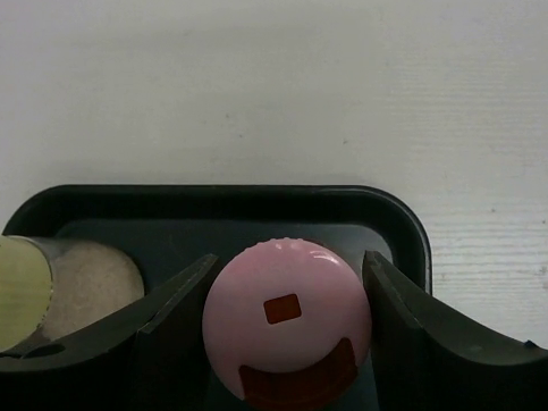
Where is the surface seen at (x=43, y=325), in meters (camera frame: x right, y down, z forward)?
(-0.096, 0.050, 0.193)

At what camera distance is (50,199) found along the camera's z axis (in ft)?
0.87

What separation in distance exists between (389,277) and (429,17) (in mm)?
226

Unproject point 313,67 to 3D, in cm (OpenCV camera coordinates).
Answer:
(2.5, -8.8, 28.3)

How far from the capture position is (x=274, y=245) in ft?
0.41

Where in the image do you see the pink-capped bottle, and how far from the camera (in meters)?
(287, 327), 0.117 meters

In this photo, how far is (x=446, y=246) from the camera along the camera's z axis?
243mm

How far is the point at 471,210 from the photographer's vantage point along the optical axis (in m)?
0.24

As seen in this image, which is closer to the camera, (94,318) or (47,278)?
(47,278)

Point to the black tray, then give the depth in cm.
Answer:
(226, 200), 25.1 cm

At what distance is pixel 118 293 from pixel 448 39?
0.25 m

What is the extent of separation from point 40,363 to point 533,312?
0.24 metres

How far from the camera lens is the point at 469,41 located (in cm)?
26.9

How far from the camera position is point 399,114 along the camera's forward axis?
26.6 cm

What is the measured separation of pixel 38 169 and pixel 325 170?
186mm

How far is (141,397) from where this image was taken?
0.08 metres

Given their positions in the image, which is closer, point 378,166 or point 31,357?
point 31,357

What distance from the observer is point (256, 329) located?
0.12m

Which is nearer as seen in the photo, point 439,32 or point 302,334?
point 302,334
